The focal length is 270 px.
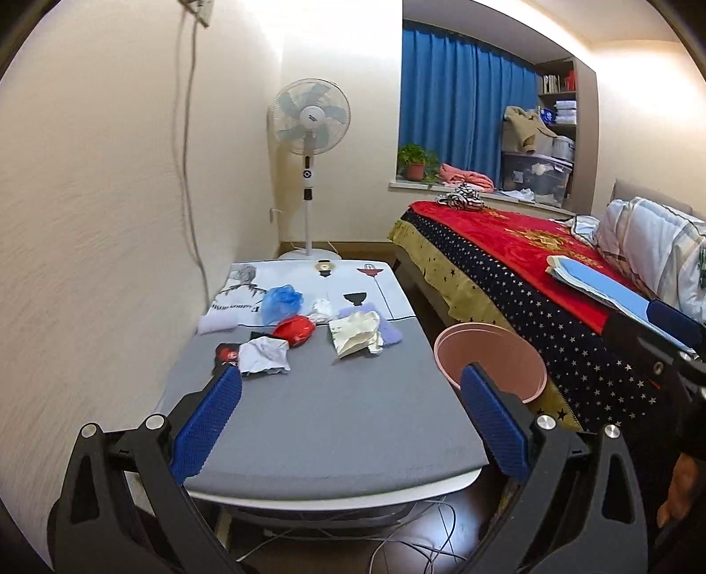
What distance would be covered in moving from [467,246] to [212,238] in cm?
72.2

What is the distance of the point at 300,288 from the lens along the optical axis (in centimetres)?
69.4

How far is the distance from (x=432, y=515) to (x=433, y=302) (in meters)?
0.750

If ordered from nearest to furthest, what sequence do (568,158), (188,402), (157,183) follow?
(188,402)
(157,183)
(568,158)

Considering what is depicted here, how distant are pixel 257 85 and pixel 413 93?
1710mm

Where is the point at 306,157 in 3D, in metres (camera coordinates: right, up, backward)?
(-0.257, 0.719, -1.388)

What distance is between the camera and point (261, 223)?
1.237 metres

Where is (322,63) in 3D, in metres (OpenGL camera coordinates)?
(-0.196, 1.428, -1.309)

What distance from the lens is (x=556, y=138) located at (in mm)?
1845

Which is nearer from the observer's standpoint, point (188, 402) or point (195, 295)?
point (188, 402)

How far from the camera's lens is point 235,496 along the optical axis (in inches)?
8.88

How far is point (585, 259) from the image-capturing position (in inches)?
26.91

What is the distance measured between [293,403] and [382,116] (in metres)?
1.735

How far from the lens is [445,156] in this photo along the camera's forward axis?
2242 millimetres

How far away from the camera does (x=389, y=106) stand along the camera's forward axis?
58.76 inches

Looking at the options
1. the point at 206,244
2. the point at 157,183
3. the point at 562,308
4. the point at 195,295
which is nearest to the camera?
the point at 157,183

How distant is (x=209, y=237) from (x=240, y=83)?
54.2 centimetres

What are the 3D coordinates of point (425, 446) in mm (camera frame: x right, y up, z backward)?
(95, -207, -305)

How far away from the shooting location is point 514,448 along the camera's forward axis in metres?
0.061

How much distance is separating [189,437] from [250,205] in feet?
3.485

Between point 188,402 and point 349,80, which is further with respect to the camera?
point 349,80

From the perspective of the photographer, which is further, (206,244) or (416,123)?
(416,123)
